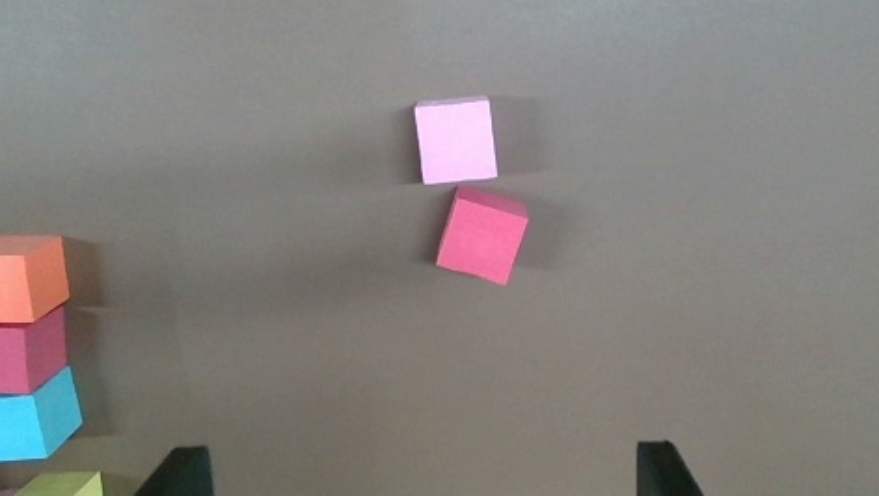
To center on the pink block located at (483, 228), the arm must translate right.
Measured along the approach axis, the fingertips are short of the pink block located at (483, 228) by 42cm.
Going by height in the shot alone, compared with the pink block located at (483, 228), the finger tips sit lower.
